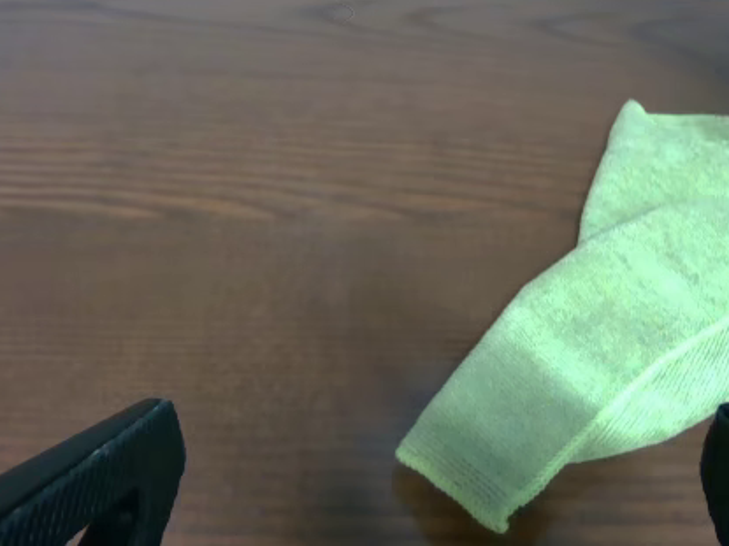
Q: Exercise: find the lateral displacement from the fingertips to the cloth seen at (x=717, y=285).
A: right by 15.3 centimeters
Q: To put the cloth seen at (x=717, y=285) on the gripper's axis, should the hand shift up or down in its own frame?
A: down
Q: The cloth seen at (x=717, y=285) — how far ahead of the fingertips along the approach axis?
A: 19.5 centimeters
